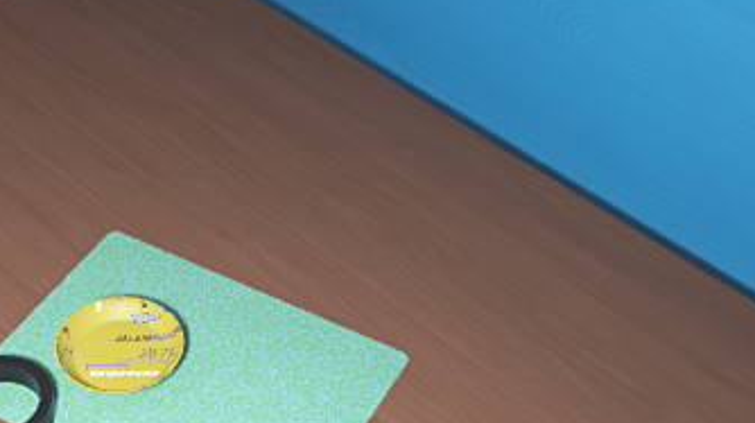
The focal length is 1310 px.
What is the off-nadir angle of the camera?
48°.
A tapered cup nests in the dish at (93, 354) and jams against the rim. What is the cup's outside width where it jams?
4.4 in.
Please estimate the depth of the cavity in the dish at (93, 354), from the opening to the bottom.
0.6 in.
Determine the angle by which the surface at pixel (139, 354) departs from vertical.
90°.
